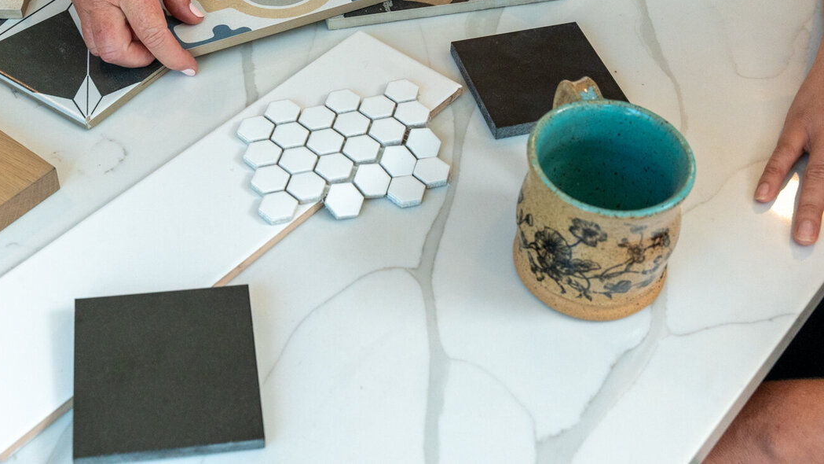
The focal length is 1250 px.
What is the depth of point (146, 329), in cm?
69.2
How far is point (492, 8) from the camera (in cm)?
90.7
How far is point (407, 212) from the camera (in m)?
0.766
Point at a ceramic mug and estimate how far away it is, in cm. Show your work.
Pixel: (599, 204)
Edges: (587, 318), (611, 101)
Size in pixels = sqrt((611 - 587)**2 + (318 - 101)**2) = 218 px
Real size ~ 12.1 cm
Depth = focal length * real size / size in pixels = 1250 * 12.1 / 218 = 69.4 cm
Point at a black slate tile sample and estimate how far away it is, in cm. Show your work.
Pixel: (526, 72)
Edges: (466, 82), (603, 63)
Size in pixels = sqrt((603 - 466)**2 + (82 - 63)**2) = 138 px
Real size ~ 9.2 cm
Depth = focal length * real size / size in pixels = 1250 * 9.2 / 138 = 83.3 cm
